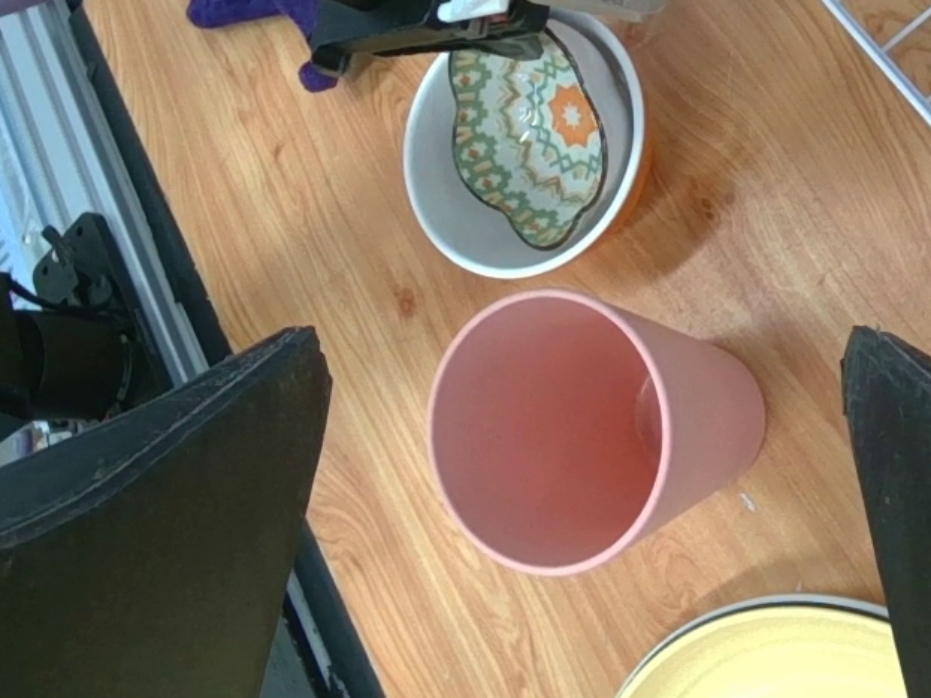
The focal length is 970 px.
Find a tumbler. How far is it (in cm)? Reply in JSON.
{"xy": [582, 426], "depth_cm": 37.8}
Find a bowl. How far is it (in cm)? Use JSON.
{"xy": [529, 147], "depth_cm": 44.4}
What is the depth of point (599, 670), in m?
0.415
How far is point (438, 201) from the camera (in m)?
0.429
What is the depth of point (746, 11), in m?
0.421
